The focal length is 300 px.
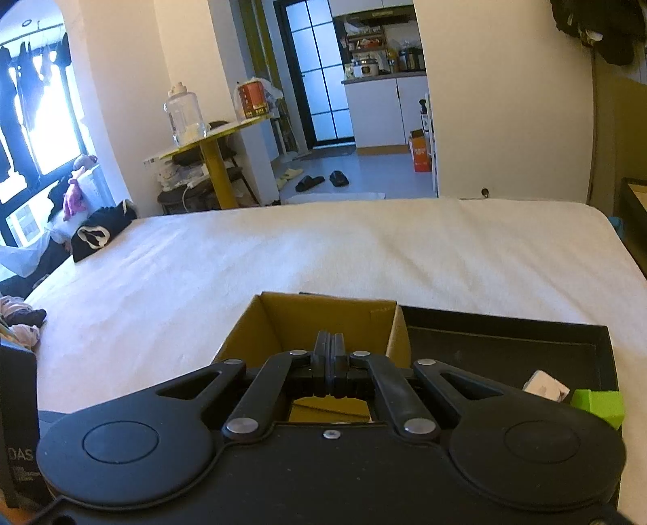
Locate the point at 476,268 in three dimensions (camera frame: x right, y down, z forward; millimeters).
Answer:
(221, 1, 425)

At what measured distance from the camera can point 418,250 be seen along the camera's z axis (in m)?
0.495

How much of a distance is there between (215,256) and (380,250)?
0.357 m

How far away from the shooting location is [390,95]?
86.48 inches

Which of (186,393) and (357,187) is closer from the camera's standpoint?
(186,393)

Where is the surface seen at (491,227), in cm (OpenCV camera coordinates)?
(29.6, -7.6, 50.5)

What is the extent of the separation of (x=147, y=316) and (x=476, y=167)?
149.1 centimetres

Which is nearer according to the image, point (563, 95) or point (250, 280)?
point (250, 280)

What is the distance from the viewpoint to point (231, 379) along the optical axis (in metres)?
0.076

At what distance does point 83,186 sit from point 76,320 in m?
1.777

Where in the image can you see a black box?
[16,424]

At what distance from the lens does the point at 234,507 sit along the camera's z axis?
0.034 m

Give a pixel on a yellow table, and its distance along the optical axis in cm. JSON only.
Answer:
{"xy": [214, 154], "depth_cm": 102.9}

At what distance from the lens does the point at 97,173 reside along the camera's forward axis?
148.5 cm

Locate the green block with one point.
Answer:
[599, 404]

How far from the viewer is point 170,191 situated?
4.754 feet

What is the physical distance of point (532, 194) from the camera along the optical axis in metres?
1.292

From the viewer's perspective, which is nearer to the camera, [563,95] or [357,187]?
[563,95]

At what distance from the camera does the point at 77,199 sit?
1607mm

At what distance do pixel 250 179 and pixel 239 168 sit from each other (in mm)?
141

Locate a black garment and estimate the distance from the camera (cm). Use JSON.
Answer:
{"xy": [97, 234], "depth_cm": 90.1}
